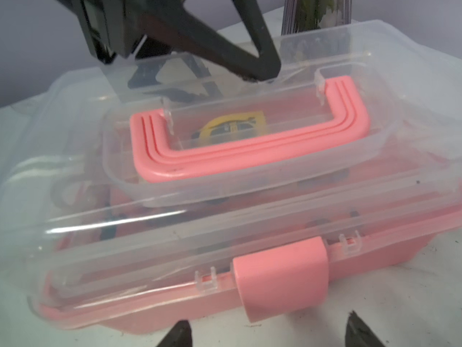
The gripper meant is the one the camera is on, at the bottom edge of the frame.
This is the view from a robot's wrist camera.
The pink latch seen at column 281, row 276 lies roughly three centimetres from the fingertips.
